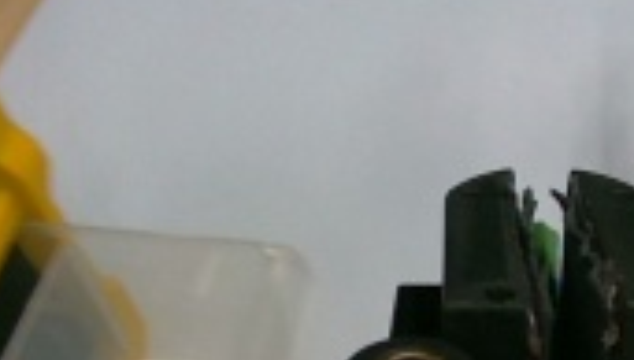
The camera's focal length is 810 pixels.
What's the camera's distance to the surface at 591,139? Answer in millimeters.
~404mm

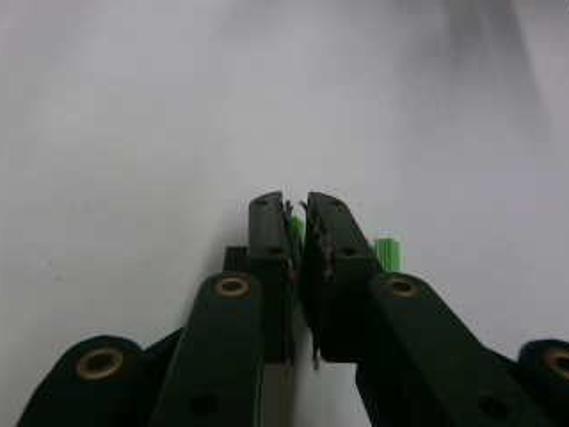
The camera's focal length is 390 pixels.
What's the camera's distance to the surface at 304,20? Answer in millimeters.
~170mm

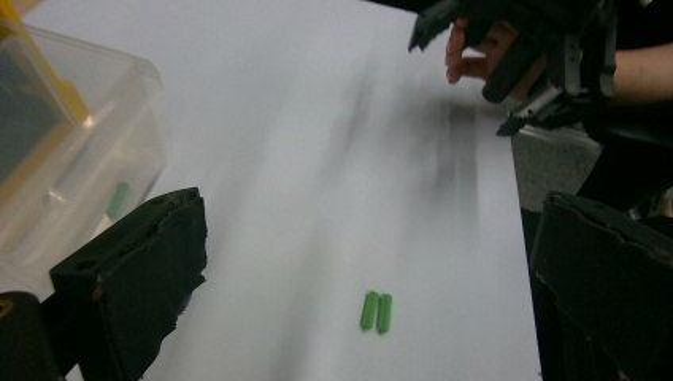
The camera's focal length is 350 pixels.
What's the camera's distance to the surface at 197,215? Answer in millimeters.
~86mm

